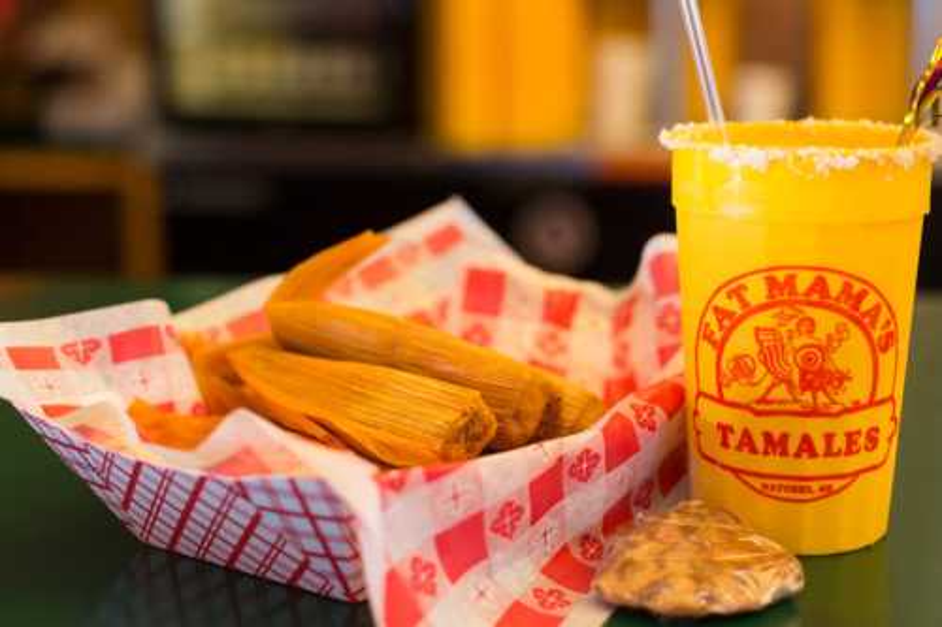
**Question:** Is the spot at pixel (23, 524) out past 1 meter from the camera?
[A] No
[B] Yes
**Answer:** [A]

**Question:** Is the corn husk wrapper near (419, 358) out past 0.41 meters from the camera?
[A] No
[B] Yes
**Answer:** [B]

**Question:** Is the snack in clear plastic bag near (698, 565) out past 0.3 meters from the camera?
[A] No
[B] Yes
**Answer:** [B]

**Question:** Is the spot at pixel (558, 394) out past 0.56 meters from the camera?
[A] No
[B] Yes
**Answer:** [B]

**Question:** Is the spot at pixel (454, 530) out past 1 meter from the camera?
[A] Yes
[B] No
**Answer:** [B]

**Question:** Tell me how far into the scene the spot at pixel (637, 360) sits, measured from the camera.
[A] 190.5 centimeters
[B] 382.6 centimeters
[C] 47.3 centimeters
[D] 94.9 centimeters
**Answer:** [D]

